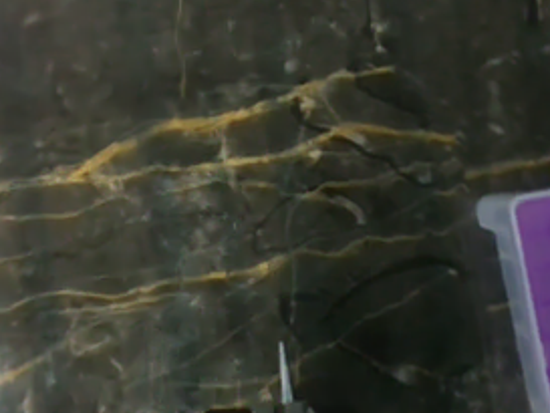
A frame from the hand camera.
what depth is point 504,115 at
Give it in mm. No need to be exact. 275 mm
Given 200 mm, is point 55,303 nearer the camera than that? no
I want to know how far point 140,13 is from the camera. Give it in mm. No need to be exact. 275 mm
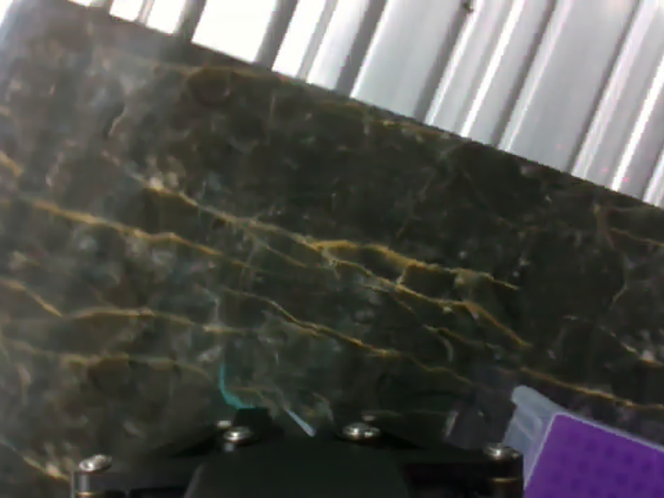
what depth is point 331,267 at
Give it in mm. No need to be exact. 292 mm
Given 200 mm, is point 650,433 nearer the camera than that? no
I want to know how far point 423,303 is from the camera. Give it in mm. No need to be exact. 296 mm
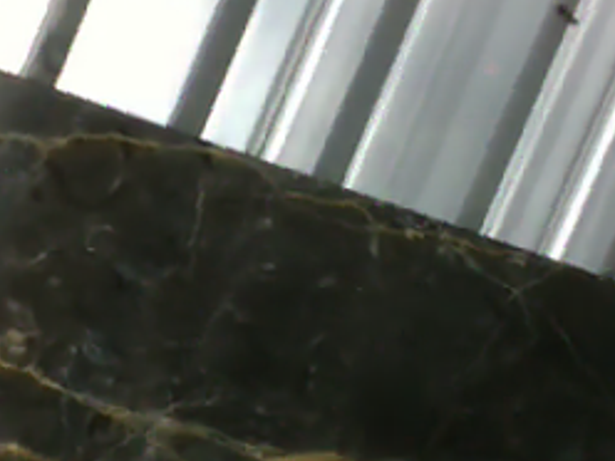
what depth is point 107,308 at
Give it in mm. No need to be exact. 313 mm
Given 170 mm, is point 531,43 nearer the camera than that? no
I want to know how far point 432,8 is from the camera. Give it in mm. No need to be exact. 311 mm
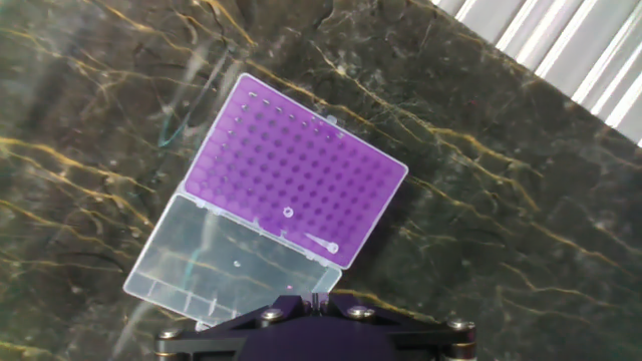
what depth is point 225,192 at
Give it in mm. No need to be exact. 281 mm
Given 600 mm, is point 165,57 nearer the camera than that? yes
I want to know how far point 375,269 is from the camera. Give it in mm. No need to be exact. 362 mm
